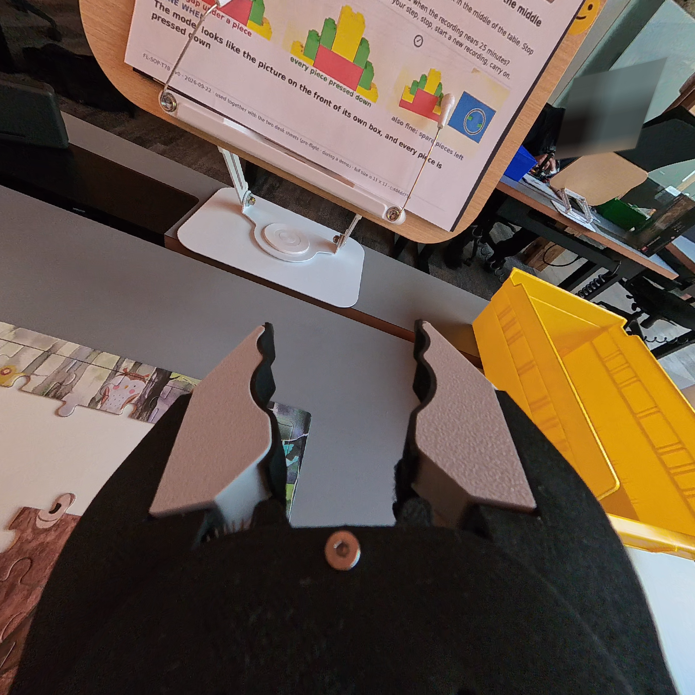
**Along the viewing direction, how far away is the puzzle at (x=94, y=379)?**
0.216m, roughly.

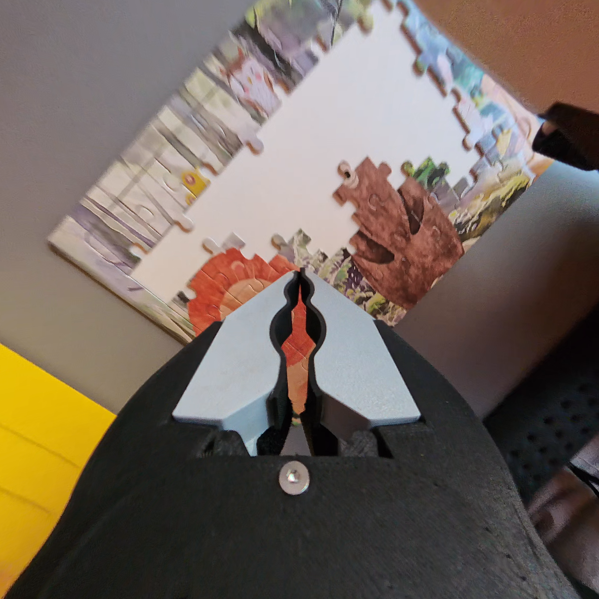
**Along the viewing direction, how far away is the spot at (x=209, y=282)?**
0.182m, roughly.

